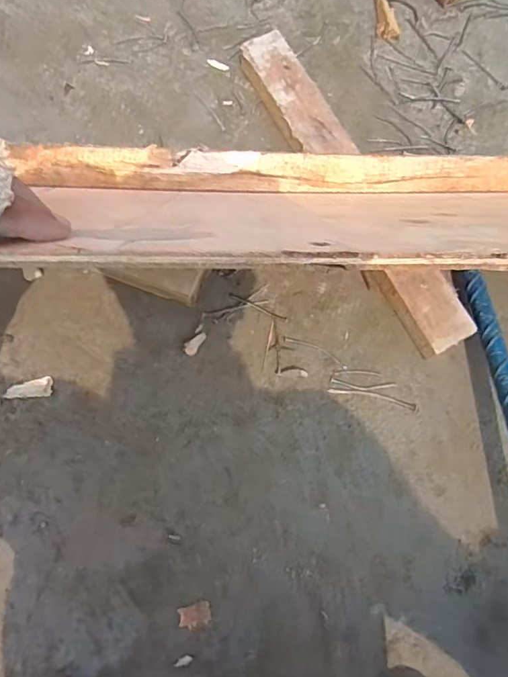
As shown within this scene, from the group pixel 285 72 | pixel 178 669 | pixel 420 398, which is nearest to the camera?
pixel 178 669

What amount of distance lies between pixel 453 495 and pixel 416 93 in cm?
51.7

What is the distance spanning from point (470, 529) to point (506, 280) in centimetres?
28.7

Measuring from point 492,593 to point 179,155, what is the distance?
547 mm

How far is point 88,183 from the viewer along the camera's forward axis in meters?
0.51

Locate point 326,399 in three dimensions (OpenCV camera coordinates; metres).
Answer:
(0.081, 0.067, 0.563)

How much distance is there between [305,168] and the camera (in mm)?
515

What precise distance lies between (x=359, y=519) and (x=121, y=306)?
1.156 feet

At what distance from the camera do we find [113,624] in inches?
20.02

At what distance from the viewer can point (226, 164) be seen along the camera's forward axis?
512 millimetres

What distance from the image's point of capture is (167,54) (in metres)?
0.69

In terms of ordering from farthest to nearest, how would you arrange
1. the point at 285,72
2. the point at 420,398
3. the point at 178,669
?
the point at 285,72 → the point at 420,398 → the point at 178,669

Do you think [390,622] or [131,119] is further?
[131,119]

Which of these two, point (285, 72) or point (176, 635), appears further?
point (285, 72)

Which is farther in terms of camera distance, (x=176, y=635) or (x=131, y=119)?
(x=131, y=119)

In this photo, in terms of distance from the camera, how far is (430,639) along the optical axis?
1.666 ft

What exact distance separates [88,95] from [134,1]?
173 mm

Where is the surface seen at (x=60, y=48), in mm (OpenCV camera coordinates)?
(-267, -401, 691)

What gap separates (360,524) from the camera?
532 mm

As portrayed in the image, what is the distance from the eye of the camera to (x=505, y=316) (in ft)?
1.94

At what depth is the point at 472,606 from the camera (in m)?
0.51

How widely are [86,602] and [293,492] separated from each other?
9.08 inches

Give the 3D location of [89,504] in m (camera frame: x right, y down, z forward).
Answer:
(-0.170, 0.172, 0.535)
